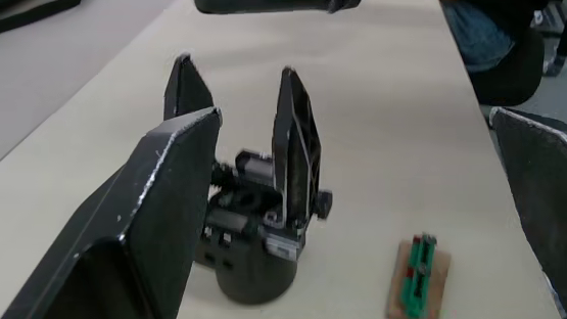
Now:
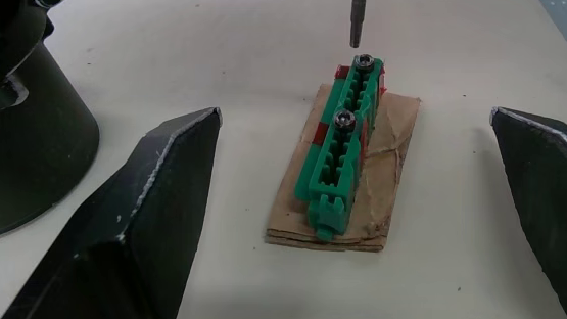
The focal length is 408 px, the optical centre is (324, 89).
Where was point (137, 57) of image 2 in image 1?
hidden
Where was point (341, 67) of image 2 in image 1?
[415, 237]
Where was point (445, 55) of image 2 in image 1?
[464, 230]
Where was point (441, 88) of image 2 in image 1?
[461, 250]
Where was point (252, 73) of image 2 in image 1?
[366, 230]
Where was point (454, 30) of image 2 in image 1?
[468, 214]
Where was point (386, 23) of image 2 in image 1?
[432, 205]
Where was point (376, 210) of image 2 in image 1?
[434, 311]
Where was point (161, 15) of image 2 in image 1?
hidden
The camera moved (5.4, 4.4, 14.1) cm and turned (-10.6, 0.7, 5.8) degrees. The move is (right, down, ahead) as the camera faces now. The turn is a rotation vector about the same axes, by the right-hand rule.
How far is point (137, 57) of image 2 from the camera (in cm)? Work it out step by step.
Match in image 1: hidden, so can't triangulate
Estimated depth ≈ 14.4 cm
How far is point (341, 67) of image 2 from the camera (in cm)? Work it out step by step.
Match in image 1: (415, 237)
Lens distortion: small
Corrected for the turn = (415, 237) rotated by (10.6, -0.7, -5.8) degrees = (416, 147)
Disparity in y = 147 − 67 = 80 px
Pixels from centre = 147 − 89 = 58 px
Depth = (focal length × move down − pixels from centre × move ahead) ÷ disparity = (408 × 4.4 − 58 × 14.1) ÷ 80 = (1795.2 − 817.8) ÷ 80 = 977.4 ÷ 80 = 12.2 cm
